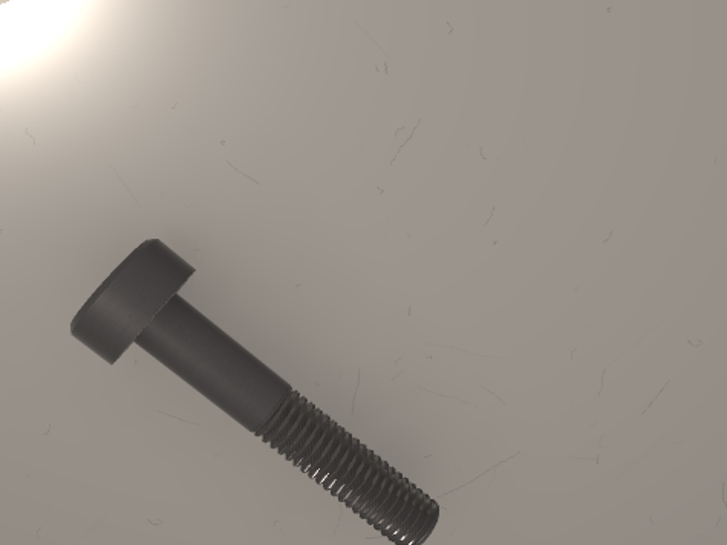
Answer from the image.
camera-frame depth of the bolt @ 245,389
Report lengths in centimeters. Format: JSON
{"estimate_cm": 17.9}
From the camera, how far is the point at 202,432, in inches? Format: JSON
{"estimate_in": 8.1}
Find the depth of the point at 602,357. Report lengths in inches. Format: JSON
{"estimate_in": 7.8}
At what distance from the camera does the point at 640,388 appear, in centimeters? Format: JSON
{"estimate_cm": 20.1}
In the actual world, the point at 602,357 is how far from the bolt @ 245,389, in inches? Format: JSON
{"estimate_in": 3.8}
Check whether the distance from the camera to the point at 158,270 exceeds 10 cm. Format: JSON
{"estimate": true}
